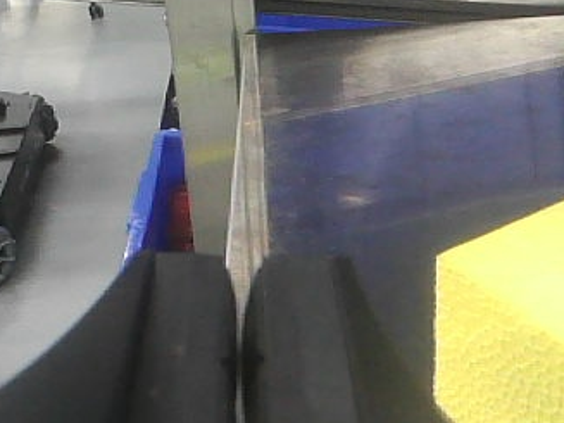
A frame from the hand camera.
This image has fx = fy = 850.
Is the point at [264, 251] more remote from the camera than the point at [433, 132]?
No.
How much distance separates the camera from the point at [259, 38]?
61 cm.
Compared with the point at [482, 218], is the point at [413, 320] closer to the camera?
Yes.
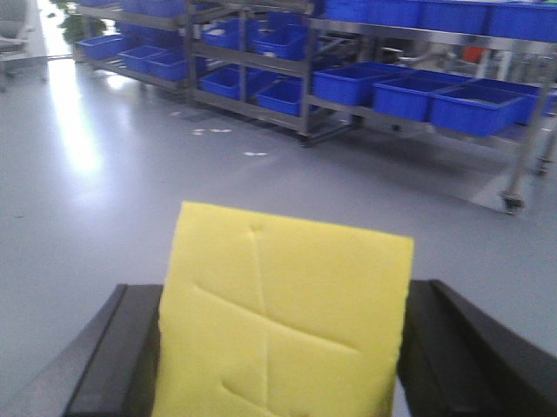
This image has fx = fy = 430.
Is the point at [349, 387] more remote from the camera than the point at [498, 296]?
No.
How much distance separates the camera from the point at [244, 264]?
10 cm.
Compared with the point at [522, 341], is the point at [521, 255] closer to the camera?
No.
